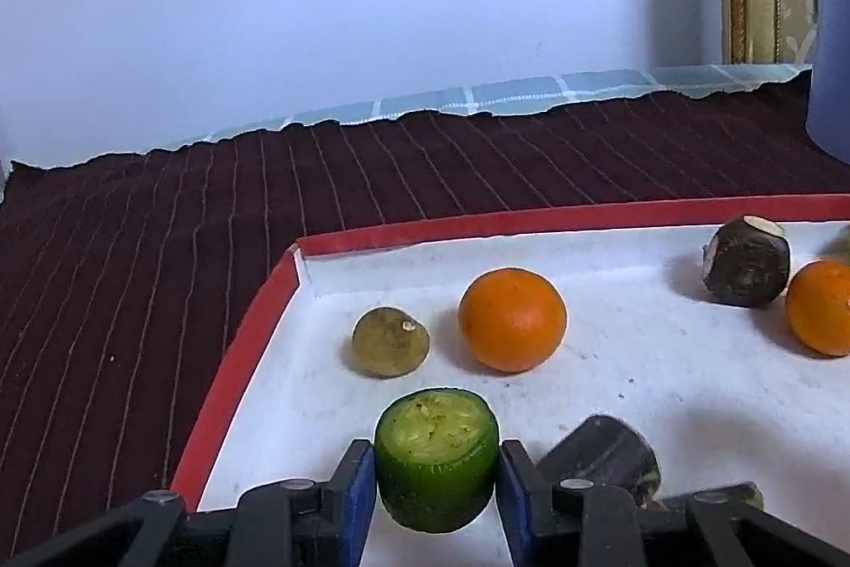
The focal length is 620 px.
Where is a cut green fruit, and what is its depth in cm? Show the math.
Location: (434, 444)
Edges: (436, 389), (436, 532)
Span in the image = 532 − 389 = 143 px
Actual span ≈ 3.6 cm
Distance from the camera = focal length × actual span / span in the image = 620 × 3.6 / 143 = 15.6 cm
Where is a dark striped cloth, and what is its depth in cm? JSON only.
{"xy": [43, 396], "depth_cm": 28.1}
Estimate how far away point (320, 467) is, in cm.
22.4
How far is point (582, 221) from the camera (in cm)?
28.6
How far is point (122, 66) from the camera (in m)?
0.82
